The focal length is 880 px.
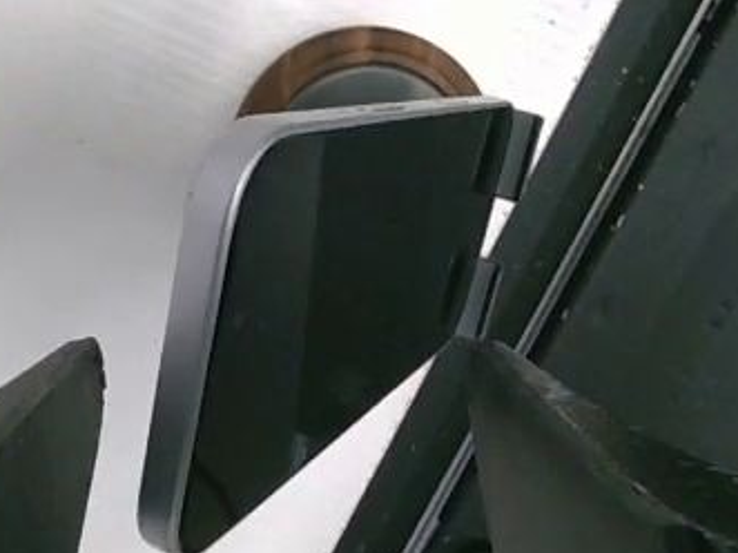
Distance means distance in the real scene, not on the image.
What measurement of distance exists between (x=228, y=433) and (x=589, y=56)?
22.3 cm

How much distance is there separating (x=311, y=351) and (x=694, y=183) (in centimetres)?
22.1

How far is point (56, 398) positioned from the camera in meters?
0.117

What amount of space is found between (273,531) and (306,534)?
0.045 ft

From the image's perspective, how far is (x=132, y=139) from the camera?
0.937 feet

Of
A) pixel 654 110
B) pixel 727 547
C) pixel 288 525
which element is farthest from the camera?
pixel 288 525

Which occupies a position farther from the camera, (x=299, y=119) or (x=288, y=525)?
(x=288, y=525)

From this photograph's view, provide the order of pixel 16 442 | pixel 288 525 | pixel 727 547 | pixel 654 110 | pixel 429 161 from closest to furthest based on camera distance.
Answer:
pixel 727 547 < pixel 16 442 < pixel 429 161 < pixel 654 110 < pixel 288 525

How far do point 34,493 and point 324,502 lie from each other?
0.813 feet

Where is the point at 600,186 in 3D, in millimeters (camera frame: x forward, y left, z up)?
(330, -85, 33)

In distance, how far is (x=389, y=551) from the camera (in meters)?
0.363

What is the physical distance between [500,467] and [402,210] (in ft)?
0.216

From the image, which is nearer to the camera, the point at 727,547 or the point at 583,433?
the point at 727,547

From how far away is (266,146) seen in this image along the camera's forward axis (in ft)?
0.392

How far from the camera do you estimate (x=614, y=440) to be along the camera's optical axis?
0.335 feet

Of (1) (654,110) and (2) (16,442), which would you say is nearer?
(2) (16,442)

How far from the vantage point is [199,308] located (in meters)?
0.121

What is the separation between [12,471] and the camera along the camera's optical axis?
9.9cm

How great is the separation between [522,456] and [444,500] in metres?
0.254

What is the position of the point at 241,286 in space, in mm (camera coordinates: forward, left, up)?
(125, 18, -1)

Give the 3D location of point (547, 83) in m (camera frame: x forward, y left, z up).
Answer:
(0.310, -0.062, 0.067)

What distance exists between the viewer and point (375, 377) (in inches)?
7.91

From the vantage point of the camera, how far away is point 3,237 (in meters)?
0.287
